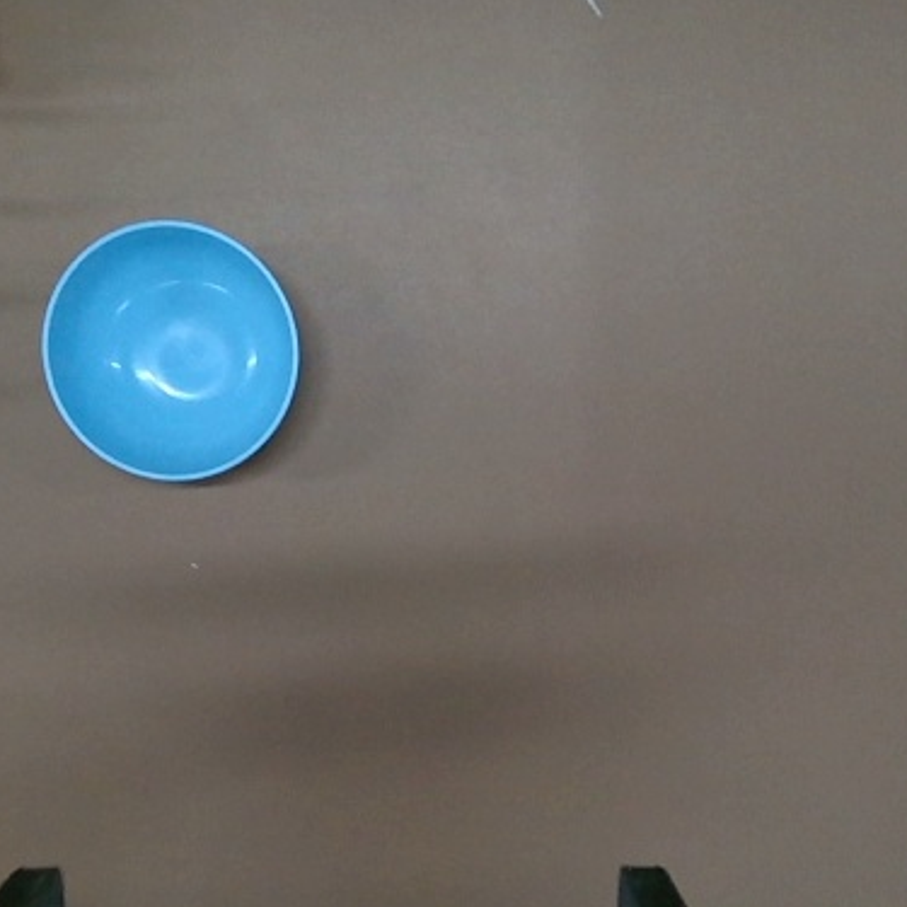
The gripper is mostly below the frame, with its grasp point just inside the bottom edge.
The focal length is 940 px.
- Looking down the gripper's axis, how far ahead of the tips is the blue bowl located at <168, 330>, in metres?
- Around 0.383 metres to go.
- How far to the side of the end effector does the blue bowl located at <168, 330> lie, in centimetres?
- My estimate is 12.5 centimetres left.
